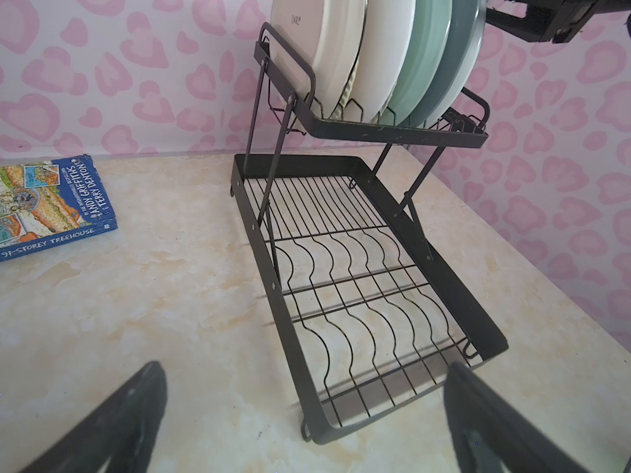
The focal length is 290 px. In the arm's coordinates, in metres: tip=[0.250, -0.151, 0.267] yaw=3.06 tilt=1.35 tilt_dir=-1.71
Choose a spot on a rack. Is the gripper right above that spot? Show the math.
Rack: at (378, 314)
Spot straight below the gripper: below the image
Offset right in the image: about 0.194 m
Offset up in the image: about 0.207 m
Image right, in the arm's axes = (cos(yaw), sin(yaw)) = (cos(3.06), sin(3.06)) = (-0.997, 0.082)
Image up, in the arm's axes = (-sin(yaw), cos(yaw)) = (-0.082, -0.997)
Move = offset right * image right + offset up * image up = 0.194 * (-0.997, 0.082) + 0.207 * (-0.082, -0.997) = (-0.210, -0.190) m
Target = tip + move = (0.250, -0.151) + (-0.210, -0.190) = (0.040, -0.341) m
Length of the move = sqrt((-0.210)^2 + (-0.190)^2) = 0.283 m
Lined up (within 0.02 m)? 0.283 >= 0.02, so no
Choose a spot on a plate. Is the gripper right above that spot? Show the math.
Plate: at (319, 4)
Spot straight below the gripper: below the image
Offset right in the image: about -0.001 m
Offset up in the image: about 0.259 m
Image right, in the arm's axes = (cos(yaw), sin(yaw)) = (cos(3.06), sin(3.06)) = (-0.997, 0.082)
Image up, in the arm's axes = (-sin(yaw), cos(yaw)) = (-0.082, -0.997)
Move = offset right * image right + offset up * image up = -0.001 * (-0.997, 0.082) + 0.259 * (-0.082, -0.997) = (-0.020, -0.258) m
Target = tip + move = (0.250, -0.151) + (-0.020, -0.258) = (0.230, -0.409) m
Length of the move = sqrt((-0.020)^2 + (-0.258)^2) = 0.259 m
Lined up (within 0.02 m)? 0.259 >= 0.02, so no
